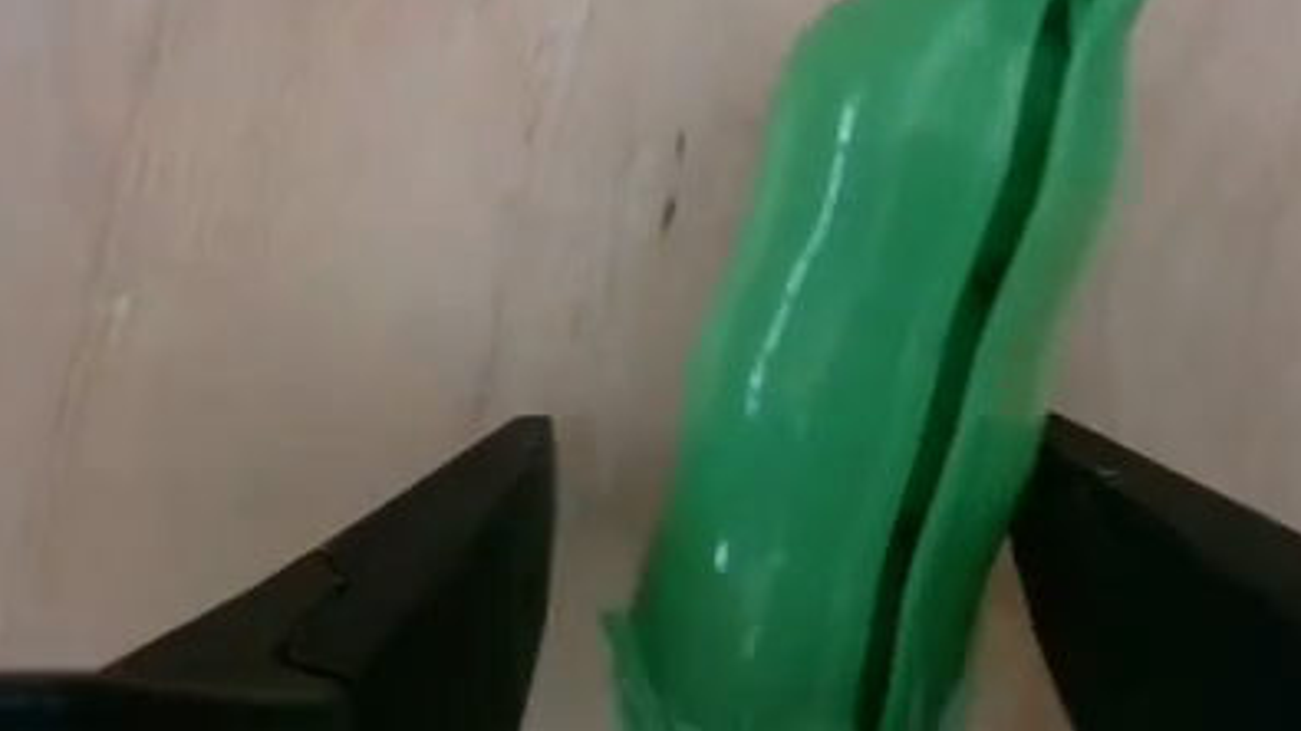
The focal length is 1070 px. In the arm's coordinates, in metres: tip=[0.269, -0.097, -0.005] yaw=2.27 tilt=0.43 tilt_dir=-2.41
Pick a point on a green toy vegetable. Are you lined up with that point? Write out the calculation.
Green toy vegetable: pixel (894, 367)
Spot straight below the gripper: (757, 467)
Gap right in the picture ≈ 0.008 m
Gap up in the picture ≈ 0.009 m
Picture right, in the arm's axes = (cos(yaw), sin(yaw)) = (cos(2.27), sin(2.27)) = (-0.644, 0.765)
Picture up, in the arm's axes = (-sin(yaw), cos(yaw)) = (-0.765, -0.644)
Move = gap right · picture right + gap up · picture up = 0.008 · (-0.644, 0.765) + 0.009 · (-0.765, -0.644) = (-0.012, 0.000) m
Goal = tip + move = (0.269, -0.097) + (-0.012, 0.000) = (0.257, -0.097) m
Distance to move = √((-0.012)² + 0.000²) = 0.012 m
Lined up (within 0.02 m)? 0.012 < 0.02, so yes
